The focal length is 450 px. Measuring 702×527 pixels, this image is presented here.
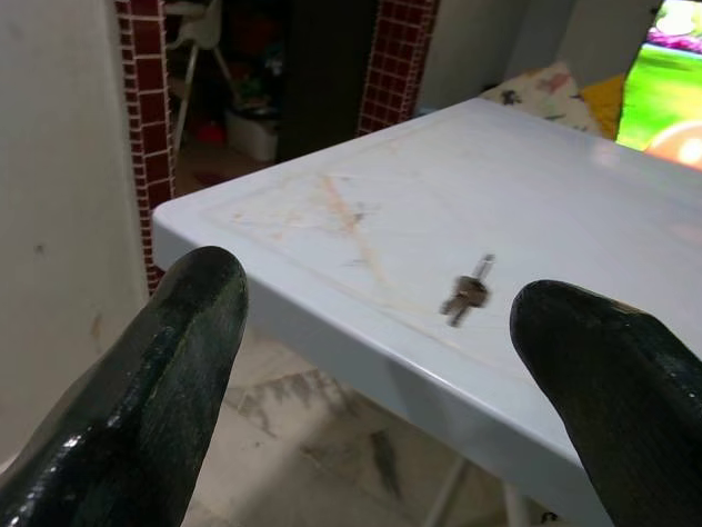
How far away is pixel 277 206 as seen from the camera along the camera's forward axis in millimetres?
383

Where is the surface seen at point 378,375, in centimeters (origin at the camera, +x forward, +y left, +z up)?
(27.0, -1.6, -6.7)

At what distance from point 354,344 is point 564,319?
193mm

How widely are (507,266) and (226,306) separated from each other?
12.19 inches

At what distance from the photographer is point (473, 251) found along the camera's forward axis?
14.59 inches

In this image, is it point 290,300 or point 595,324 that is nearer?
point 595,324

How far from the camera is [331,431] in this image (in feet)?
3.34

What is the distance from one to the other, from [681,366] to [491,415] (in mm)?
185

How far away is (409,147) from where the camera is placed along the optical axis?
0.58 meters

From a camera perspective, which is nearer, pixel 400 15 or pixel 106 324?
pixel 106 324

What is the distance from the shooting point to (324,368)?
29.3 cm

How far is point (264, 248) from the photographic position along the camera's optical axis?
328mm

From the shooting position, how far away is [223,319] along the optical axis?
8.7 centimetres

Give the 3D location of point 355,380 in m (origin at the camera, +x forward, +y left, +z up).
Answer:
(0.282, -0.003, -0.073)

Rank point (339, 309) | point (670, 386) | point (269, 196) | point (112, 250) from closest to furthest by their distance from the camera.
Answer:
point (670, 386), point (339, 309), point (269, 196), point (112, 250)

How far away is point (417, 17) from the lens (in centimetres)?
126.4

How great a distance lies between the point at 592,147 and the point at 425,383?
79.5 cm

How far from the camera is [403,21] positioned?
1285 millimetres

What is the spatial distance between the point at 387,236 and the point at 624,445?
30.7 centimetres

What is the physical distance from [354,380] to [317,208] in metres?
0.17

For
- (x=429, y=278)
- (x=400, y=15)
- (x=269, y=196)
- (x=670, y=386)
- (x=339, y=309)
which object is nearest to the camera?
(x=670, y=386)

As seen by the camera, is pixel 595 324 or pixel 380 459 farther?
pixel 380 459

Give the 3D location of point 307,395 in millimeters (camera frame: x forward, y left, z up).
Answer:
(1095, 106, -319)
